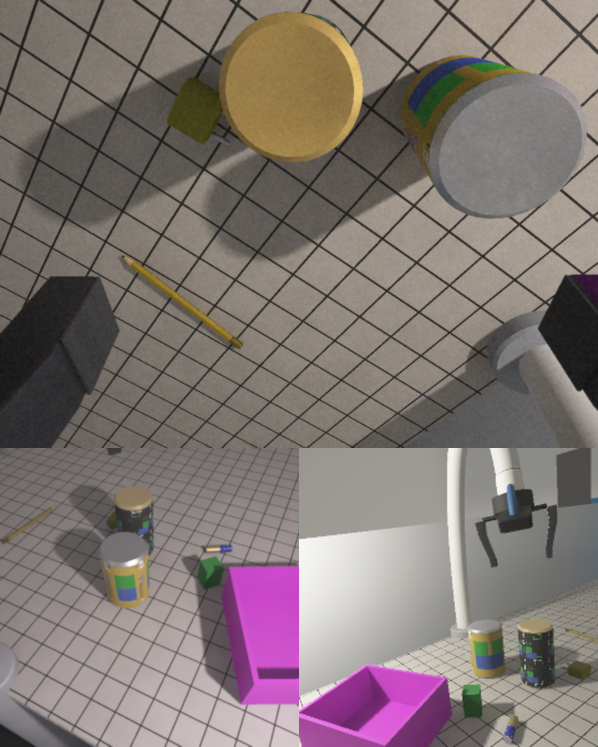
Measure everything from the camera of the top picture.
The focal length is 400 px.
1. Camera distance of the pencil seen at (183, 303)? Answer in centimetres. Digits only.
39.0
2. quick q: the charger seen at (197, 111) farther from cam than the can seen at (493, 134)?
yes
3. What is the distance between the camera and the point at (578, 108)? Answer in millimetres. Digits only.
187
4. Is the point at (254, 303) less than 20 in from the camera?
yes
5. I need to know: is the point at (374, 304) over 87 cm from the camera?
no
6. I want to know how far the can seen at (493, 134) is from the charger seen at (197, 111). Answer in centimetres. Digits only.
19.3
